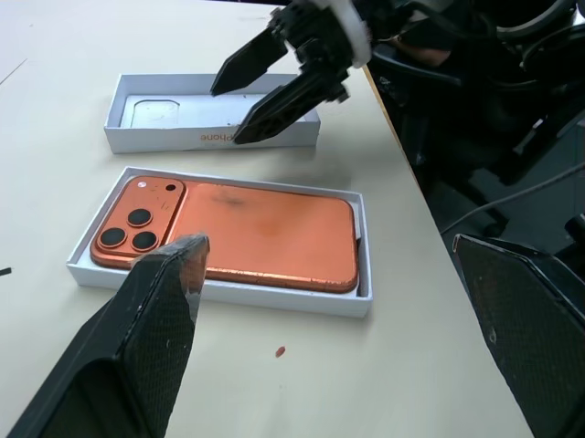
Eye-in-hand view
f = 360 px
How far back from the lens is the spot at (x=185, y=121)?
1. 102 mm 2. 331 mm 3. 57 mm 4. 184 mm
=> 2. 331 mm
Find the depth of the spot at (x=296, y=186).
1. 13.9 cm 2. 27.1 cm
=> 2. 27.1 cm
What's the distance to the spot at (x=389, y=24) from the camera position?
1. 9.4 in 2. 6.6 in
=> 1. 9.4 in
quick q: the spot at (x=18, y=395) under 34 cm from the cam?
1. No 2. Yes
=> 2. Yes
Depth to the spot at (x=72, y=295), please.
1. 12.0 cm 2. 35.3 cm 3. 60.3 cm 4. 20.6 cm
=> 4. 20.6 cm
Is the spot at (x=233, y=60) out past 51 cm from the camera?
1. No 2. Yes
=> 1. No
